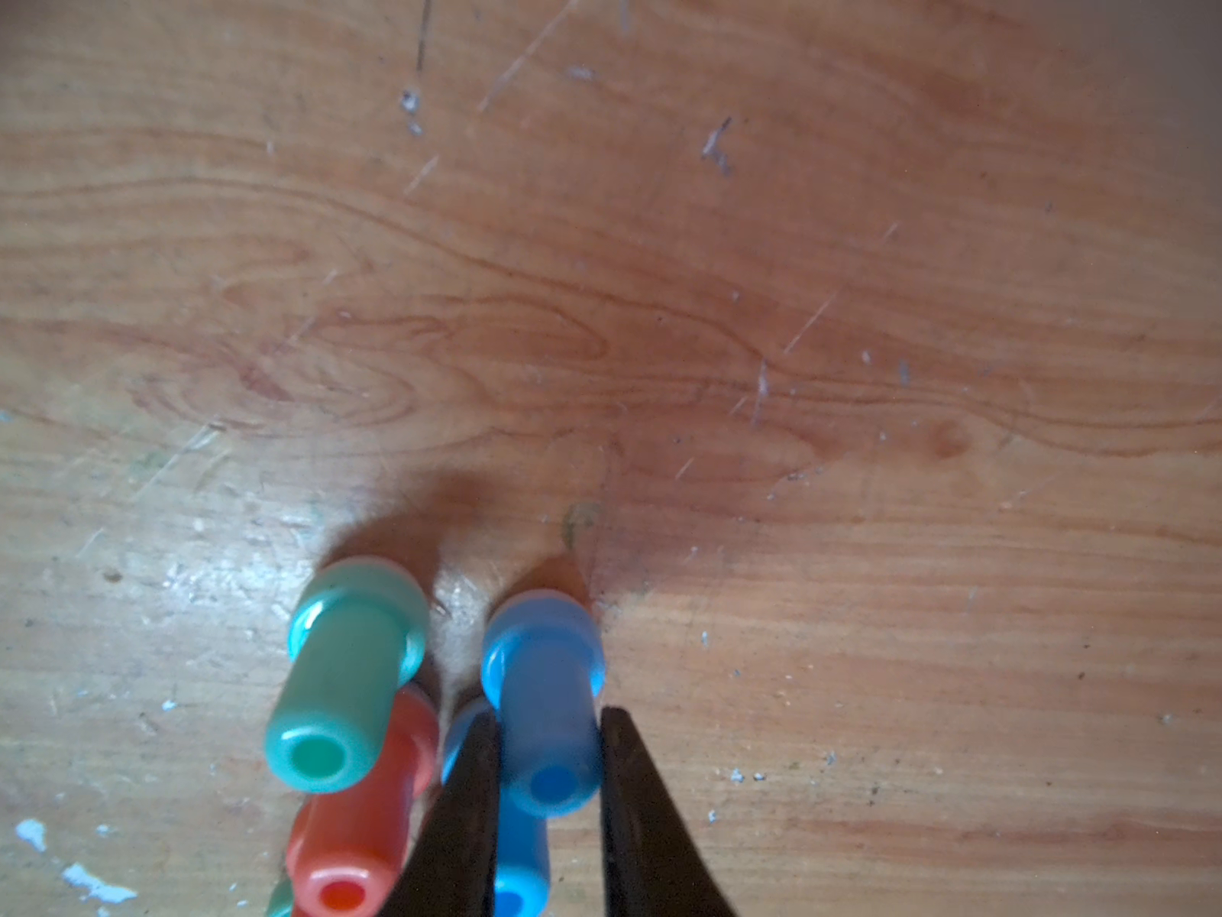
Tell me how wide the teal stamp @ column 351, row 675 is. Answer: 1.9 centimeters
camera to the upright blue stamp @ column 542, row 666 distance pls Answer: 9.5 centimeters
